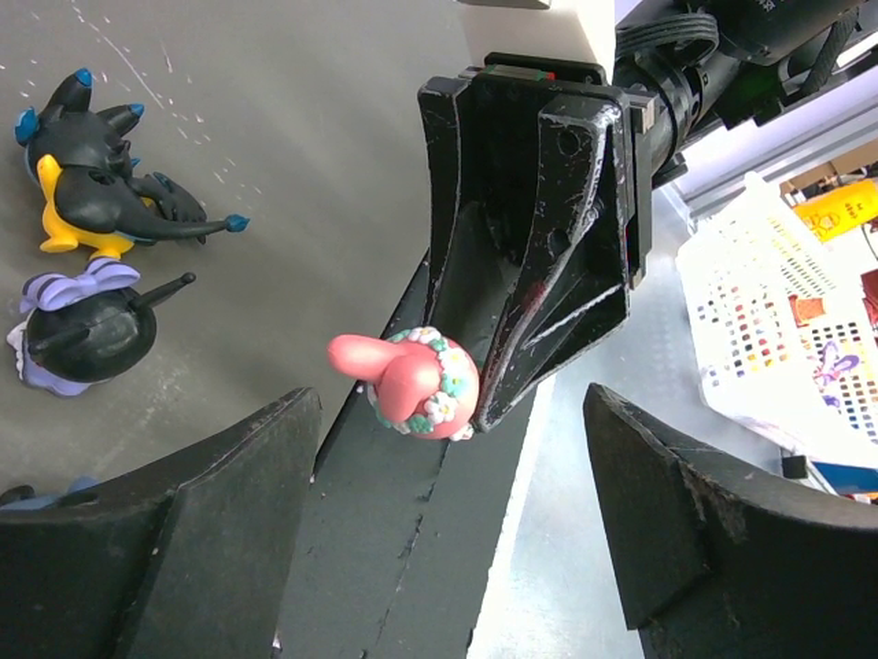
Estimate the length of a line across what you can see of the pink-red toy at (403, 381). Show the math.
Actual size ~ 3.6 cm
Edge pixels: (403, 332), (403, 433)
Size in pixels = 433 - 332 = 101 px
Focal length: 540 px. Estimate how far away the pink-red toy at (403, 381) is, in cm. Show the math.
Depth = focal length * actual size / size in pixels = 540 * 3.6 / 101 = 19.2 cm
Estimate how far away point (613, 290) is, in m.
0.211
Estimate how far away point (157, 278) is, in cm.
22.7
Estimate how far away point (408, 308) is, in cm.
31.9
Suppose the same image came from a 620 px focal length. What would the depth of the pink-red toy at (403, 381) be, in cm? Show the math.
Depth = focal length * actual size / size in pixels = 620 * 3.6 / 101 = 22.1 cm
